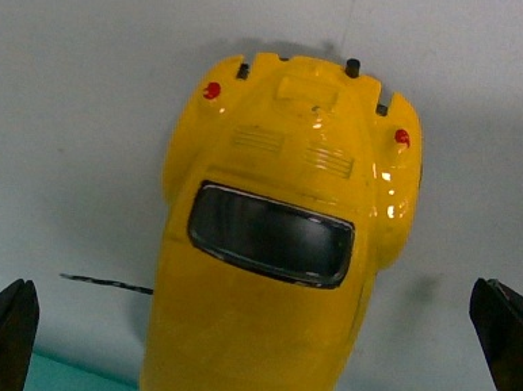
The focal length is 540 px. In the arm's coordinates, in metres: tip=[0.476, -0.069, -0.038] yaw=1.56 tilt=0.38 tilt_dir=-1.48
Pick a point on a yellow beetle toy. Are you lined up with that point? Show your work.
Yellow beetle toy: pixel (278, 286)
Where the gripper would land: (244, 283)
Offset right in the image ~ 0.007 m
Offset up in the image ~ 0.010 m
Image right, in the arm's axes = (cos(yaw), sin(yaw)) = (cos(1.56), sin(1.56)) = (0.011, 1.000)
Image up, in the arm's axes = (-sin(yaw), cos(yaw)) = (-1.000, 0.011)
Move = offset right * image right + offset up * image up = 0.007 * (0.011, 1.000) + 0.010 * (-1.000, 0.011) = (-0.010, 0.007) m
Target = tip + move = (0.476, -0.069) + (-0.010, 0.007) = (0.466, -0.062) m
Distance to move = sqrt((-0.010)**2 + 0.007**2) = 0.012 m
Lined up (within 0.02 m)? 0.012 < 0.02, so yes
